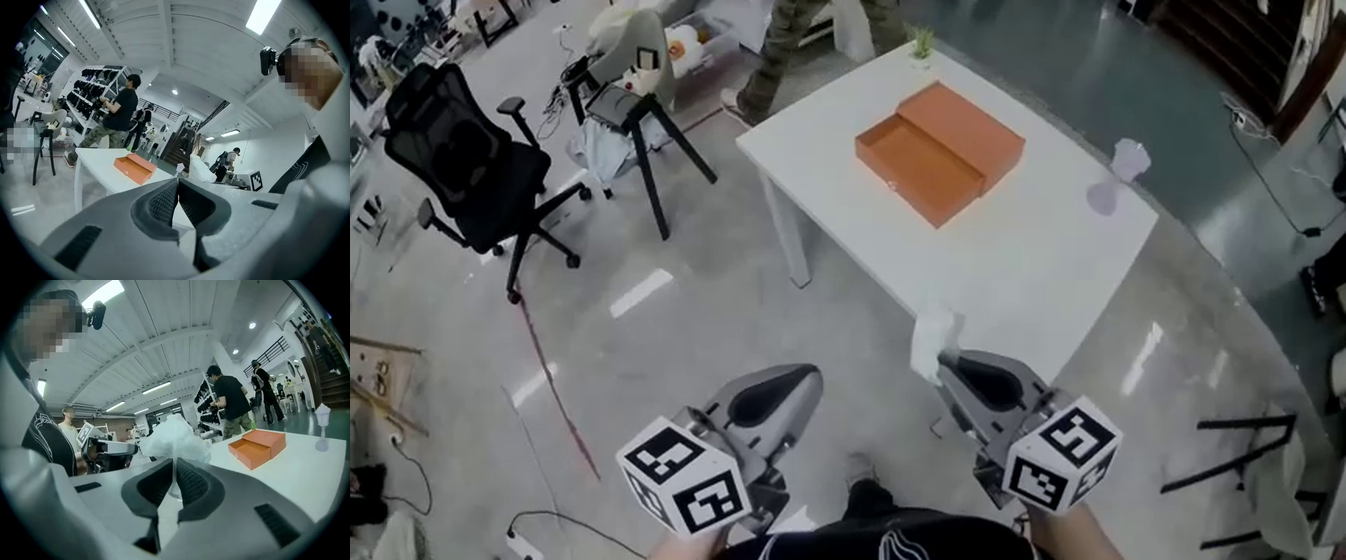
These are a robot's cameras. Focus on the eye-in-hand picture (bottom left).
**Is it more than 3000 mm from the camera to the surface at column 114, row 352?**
Nope.

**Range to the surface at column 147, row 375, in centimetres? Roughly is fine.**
Approx. 264 cm.

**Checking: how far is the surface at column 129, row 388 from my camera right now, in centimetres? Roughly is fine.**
Approx. 306 cm.

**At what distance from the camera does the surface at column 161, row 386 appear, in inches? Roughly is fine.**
Approx. 119 in.

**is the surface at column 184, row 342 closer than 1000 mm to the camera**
Nope.

